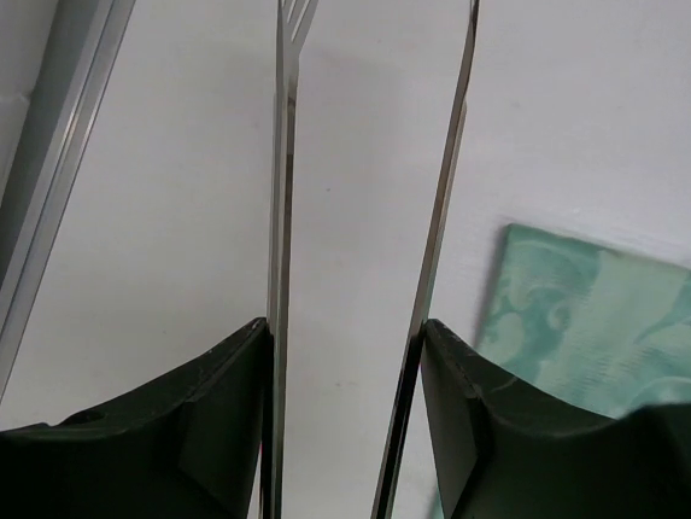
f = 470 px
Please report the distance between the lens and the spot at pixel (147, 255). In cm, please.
29.7 cm from the camera.
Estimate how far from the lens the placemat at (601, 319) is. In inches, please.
Around 10.0 in.
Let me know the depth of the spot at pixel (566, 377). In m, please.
Roughly 0.256 m from the viewpoint.
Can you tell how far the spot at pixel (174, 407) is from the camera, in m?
Somewhere near 0.080 m.
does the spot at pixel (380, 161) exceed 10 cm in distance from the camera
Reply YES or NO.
YES
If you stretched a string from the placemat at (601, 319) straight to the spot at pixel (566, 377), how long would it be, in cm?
It comes to 3.8 cm.
